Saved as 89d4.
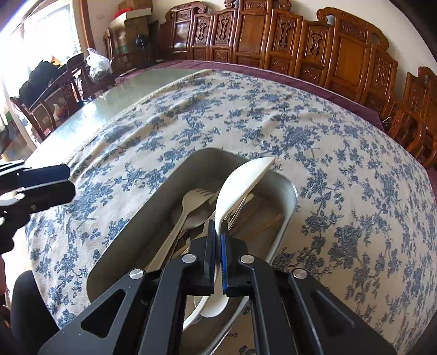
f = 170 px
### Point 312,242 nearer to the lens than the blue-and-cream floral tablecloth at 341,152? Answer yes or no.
Yes

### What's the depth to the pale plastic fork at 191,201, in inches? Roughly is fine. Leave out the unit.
7

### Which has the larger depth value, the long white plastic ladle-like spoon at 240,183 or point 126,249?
point 126,249

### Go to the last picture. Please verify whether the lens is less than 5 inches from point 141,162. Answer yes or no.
No

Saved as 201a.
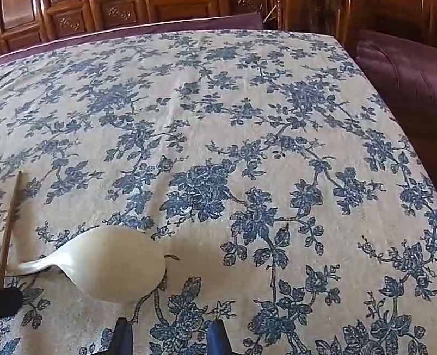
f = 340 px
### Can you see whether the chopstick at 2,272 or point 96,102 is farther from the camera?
point 96,102

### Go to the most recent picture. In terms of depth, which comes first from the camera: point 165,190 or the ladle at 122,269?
ladle at 122,269

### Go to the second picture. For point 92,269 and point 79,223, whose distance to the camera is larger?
point 79,223

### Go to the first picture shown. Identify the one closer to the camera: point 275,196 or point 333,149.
point 275,196

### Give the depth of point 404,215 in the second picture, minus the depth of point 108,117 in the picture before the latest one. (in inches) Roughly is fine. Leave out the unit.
-6

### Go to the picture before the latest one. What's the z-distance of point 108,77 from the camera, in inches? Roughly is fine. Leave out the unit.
45

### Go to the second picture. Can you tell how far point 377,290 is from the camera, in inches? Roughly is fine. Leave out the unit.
7

